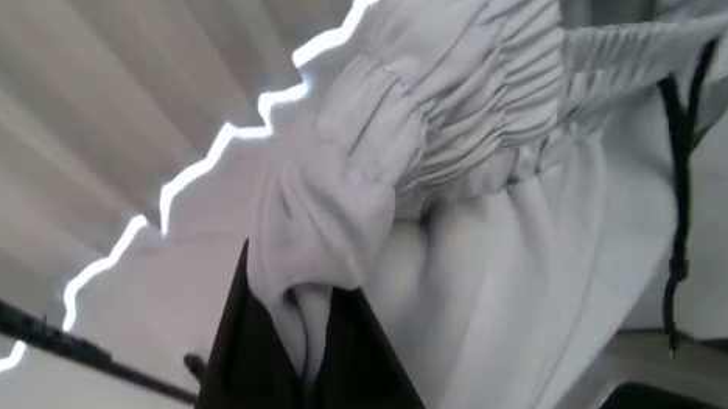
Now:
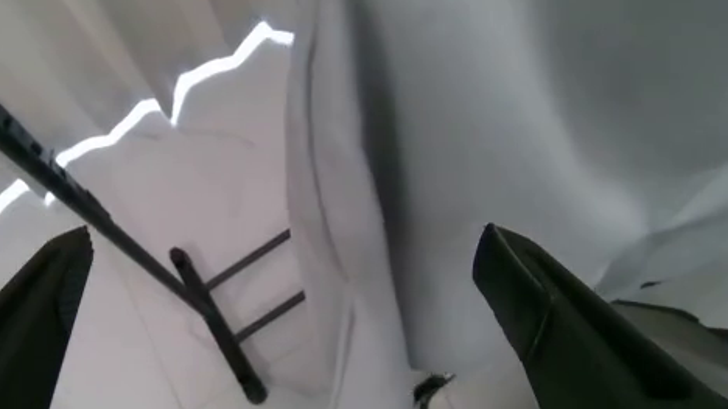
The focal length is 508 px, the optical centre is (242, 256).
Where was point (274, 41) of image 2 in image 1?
[240, 137]
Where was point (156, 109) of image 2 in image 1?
[145, 224]
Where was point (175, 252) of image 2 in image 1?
[187, 359]
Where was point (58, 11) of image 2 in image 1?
[39, 165]
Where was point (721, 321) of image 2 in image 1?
[726, 315]
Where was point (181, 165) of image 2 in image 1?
[179, 271]
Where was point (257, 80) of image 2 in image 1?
[232, 175]
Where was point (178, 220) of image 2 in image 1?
[186, 324]
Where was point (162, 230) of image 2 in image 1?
[174, 337]
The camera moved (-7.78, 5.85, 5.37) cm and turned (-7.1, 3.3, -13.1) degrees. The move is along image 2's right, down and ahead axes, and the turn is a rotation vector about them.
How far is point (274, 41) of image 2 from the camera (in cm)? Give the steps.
Match in image 1: (240, 137)
Lens distortion: small
With the camera's turn undone = (240, 137) rotated by (7.1, -3.3, 13.1) degrees = (246, 68)
Shift in x = 246 - 274 = -28 px
Pixels from centre = 246 - 242 = 4 px
Depth = (focal length × move right - pixels from centre × move ahead) / shift = (508 × (-7.78) - 4 × 5.37) / (-28) = (-3952.24 - 21.48) / (-28) = -3973.72 / (-28) = 141.9 cm
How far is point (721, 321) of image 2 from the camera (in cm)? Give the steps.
Match in image 1: (726, 315)
Lens distortion: too large to triangulate
Depth ≈ 83.5 cm
